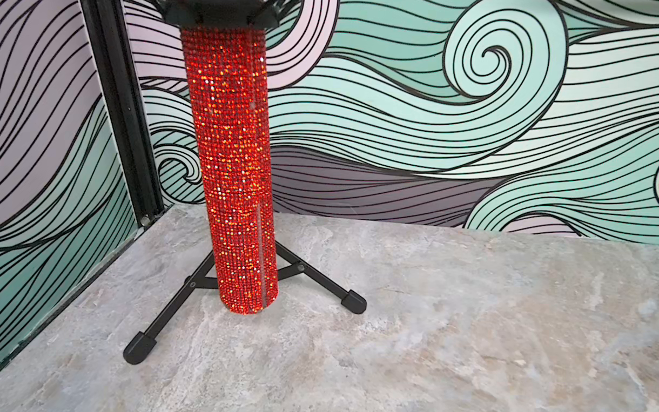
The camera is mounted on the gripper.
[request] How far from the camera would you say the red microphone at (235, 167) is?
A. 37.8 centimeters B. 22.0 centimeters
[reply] B
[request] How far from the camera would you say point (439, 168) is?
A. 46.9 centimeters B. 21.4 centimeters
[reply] A
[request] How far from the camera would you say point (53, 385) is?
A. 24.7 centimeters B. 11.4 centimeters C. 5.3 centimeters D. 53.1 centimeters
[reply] A
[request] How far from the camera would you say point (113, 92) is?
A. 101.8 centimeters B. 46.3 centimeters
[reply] B
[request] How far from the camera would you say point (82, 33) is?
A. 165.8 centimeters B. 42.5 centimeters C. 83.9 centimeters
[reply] B
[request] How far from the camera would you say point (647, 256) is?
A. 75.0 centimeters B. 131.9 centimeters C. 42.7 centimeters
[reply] C
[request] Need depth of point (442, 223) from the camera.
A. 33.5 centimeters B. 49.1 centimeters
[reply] B
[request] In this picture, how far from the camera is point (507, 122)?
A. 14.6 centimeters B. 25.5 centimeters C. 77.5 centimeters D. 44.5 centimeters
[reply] D
